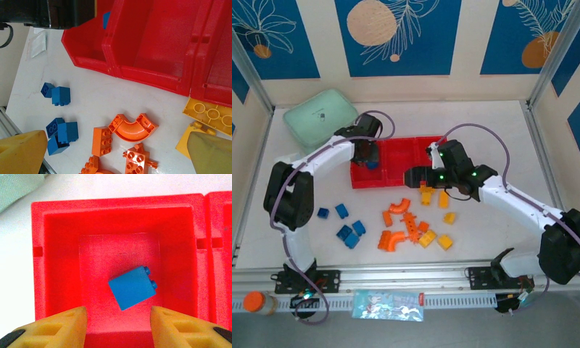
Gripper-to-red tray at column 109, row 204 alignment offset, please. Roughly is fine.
left: 1 cm and up: 6 cm
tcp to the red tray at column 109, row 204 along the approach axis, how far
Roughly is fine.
about 3 cm
